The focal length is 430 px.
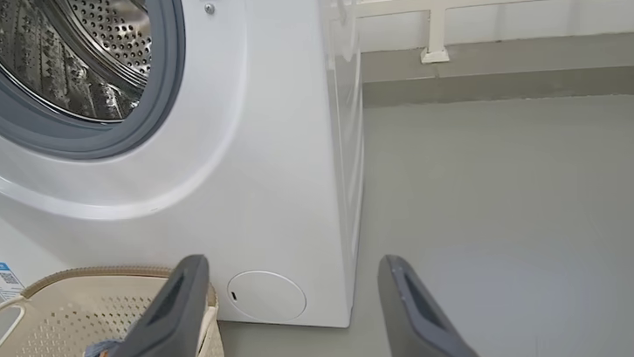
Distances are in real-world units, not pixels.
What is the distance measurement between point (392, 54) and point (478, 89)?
0.24m

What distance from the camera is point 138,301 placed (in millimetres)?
553

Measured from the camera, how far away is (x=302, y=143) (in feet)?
1.34

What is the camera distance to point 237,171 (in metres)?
0.44

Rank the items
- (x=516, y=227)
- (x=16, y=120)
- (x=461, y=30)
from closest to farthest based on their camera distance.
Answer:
(x=16, y=120) → (x=516, y=227) → (x=461, y=30)

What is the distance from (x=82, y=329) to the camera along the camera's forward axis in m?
0.57

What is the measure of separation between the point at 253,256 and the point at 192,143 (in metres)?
0.15

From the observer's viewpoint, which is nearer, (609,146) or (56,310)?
(56,310)

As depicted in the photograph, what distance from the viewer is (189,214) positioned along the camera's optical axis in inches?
18.91

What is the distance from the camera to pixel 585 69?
1048mm

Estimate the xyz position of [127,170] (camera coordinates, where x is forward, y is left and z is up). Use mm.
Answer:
(478, 216, 9)

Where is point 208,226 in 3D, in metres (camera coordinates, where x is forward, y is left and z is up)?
(0.488, 0.126, -0.056)

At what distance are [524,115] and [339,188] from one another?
2.481 ft

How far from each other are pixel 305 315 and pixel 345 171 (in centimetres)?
19.8

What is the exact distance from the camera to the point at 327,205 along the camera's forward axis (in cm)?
44.7

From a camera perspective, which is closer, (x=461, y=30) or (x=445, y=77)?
(x=445, y=77)

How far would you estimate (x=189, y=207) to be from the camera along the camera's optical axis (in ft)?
1.55

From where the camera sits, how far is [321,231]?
0.47m

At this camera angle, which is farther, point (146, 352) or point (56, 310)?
point (56, 310)

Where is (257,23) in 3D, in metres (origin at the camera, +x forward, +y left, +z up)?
(0.351, 0.049, 0.125)

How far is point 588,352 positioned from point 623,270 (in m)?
0.16

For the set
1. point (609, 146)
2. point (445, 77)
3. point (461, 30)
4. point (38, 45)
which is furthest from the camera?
point (461, 30)

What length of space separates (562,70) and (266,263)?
0.90 metres
